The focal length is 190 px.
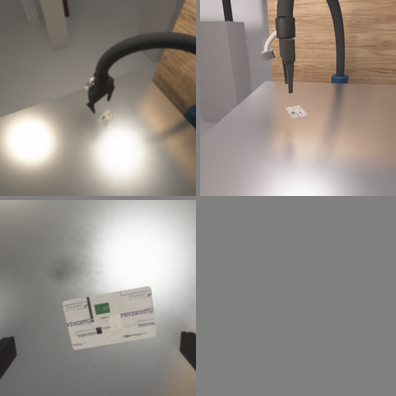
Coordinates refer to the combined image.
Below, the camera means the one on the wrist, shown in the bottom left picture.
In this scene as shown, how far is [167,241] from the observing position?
174mm

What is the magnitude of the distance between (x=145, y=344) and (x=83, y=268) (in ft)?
0.328

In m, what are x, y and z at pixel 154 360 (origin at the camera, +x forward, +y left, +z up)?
(0.208, -0.060, -0.066)

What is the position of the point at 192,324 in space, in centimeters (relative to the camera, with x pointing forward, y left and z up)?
(19.8, -9.4, -2.7)

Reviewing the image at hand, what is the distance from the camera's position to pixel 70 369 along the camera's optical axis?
0.208m

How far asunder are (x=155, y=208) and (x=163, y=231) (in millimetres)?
20

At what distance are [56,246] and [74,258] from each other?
1.9cm

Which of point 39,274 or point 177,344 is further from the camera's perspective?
point 177,344

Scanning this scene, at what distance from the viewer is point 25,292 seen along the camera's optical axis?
0.182 metres

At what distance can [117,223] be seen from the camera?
0.168 m

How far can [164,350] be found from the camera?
8.09 inches

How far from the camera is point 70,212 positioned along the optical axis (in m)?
0.164

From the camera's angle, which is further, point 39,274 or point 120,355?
point 120,355

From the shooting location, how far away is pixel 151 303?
0.189 metres

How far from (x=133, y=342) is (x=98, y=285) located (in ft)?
0.232

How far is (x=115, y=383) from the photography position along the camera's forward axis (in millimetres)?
215

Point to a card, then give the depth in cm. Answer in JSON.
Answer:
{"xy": [110, 318], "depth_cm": 19.2}
